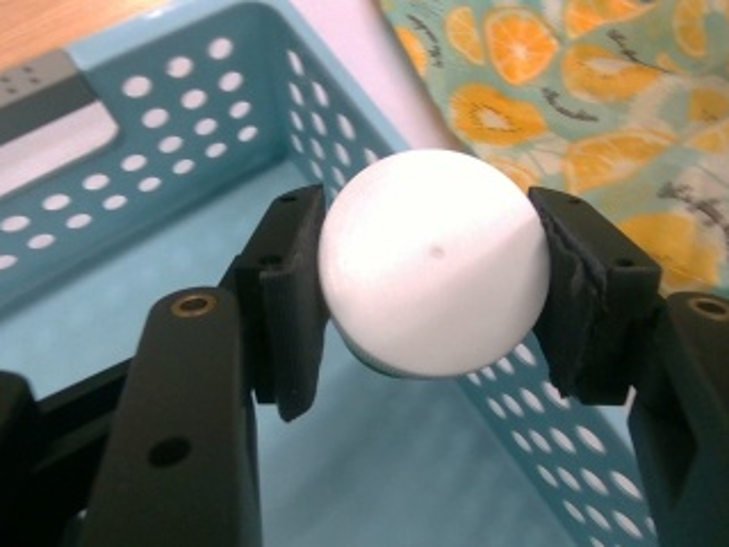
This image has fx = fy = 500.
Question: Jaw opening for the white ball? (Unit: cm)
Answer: 3.9 cm.

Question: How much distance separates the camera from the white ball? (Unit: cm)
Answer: 7.6 cm.

